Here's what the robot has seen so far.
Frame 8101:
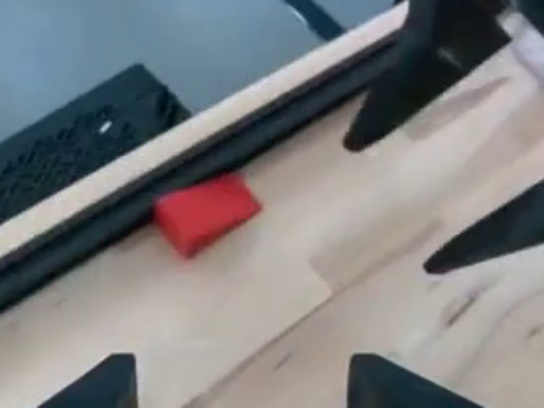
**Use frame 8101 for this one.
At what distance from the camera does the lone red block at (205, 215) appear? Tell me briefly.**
It's about 353 millimeters away.

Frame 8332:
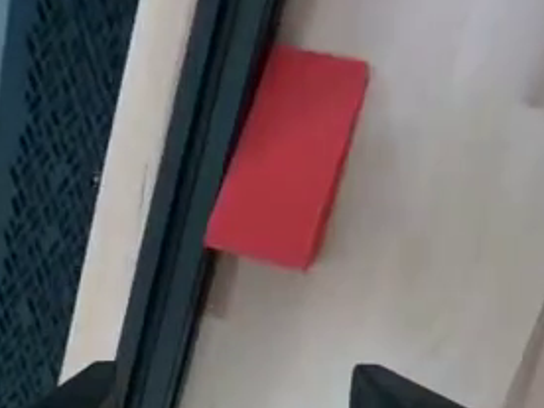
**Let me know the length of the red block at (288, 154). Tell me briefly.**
It measures roughly 64 millimeters.

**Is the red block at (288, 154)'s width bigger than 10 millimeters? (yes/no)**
yes

